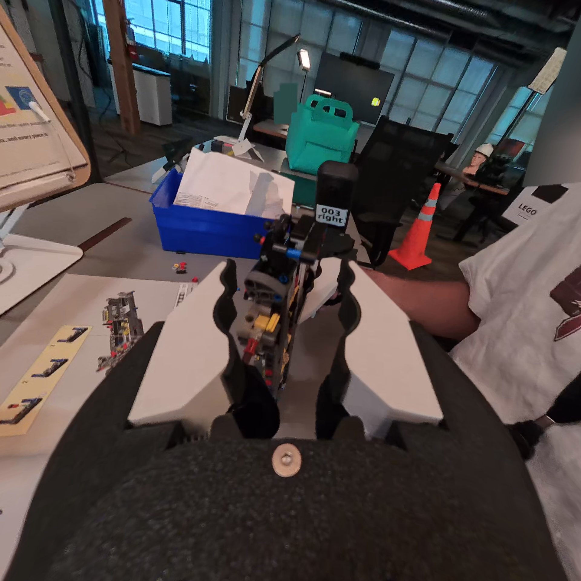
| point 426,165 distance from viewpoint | 1077 mm |
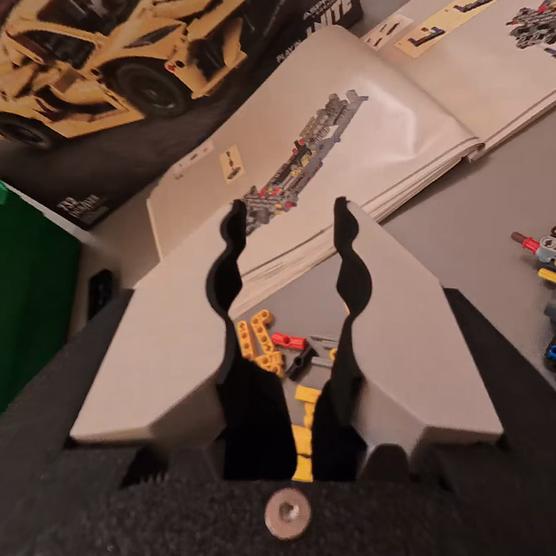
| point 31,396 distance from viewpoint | 72 mm |
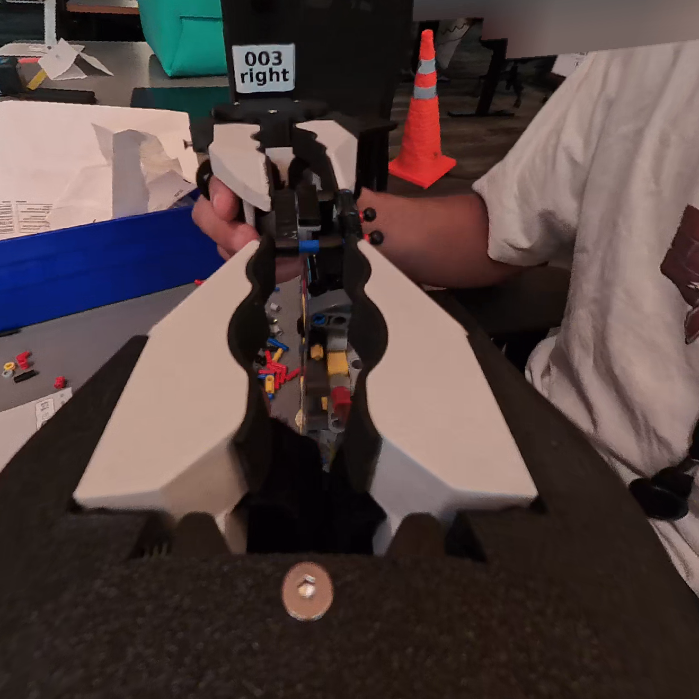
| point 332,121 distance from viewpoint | 235 mm |
